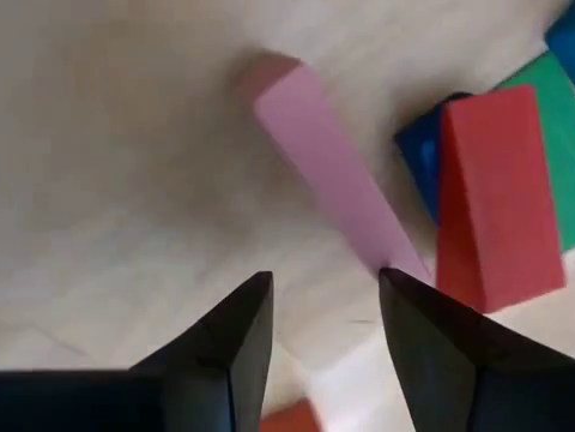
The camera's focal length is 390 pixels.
Operator: In the robot's view, is the red block seen at [501, 269] wider than 1.3 centimetres? (Y/N)
Robot: Y
Operator: On the screen, to get to the pink bar, which vertical direction does the red block seen at [501, 269] need to take?
Robot: up
Operator: What horizontal direction, left or right, takes the red block seen at [501, 269] to the pink bar in this picture?
Robot: left
